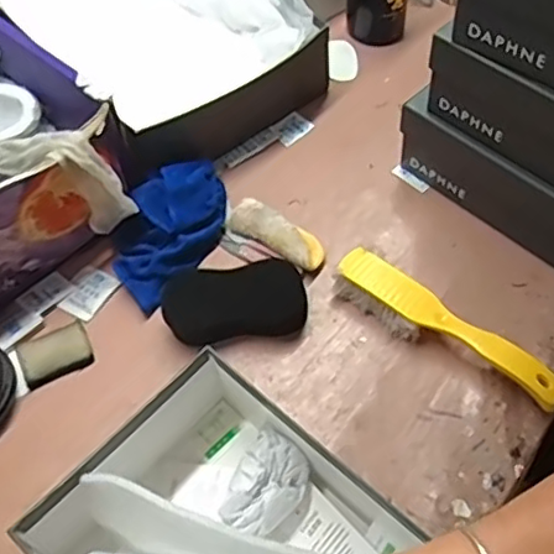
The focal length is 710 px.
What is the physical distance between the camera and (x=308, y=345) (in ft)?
2.178

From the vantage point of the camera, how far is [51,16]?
0.821m

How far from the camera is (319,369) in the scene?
646 millimetres

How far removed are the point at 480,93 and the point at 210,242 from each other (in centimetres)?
29.4

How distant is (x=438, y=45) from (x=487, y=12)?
0.070 meters

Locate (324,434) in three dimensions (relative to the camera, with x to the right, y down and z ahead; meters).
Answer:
(0.042, 0.132, 0.612)

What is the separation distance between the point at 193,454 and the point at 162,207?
23.1 centimetres

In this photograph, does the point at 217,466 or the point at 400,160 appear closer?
the point at 217,466

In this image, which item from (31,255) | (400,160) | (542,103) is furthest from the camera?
(400,160)

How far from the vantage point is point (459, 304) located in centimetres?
67.2

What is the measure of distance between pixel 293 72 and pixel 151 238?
0.254 metres

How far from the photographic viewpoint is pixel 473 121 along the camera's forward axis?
0.640 m

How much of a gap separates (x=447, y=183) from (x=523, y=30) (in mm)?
216

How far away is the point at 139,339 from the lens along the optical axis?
0.670 m

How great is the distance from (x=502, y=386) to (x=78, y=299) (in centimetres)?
39.9

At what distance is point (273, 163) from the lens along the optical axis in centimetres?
77.9

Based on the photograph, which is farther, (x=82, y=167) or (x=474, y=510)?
(x=82, y=167)

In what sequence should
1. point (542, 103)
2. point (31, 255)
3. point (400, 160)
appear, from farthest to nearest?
point (400, 160), point (31, 255), point (542, 103)

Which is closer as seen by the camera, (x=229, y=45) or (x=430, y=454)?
(x=430, y=454)

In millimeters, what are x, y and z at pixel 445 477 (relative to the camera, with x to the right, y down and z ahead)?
(138, 163, 581)

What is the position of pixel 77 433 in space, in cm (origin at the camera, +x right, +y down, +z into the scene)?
(-16.4, 12.9, 63.5)

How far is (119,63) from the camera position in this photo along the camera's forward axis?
2.732 feet

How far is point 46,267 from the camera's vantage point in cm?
70.1
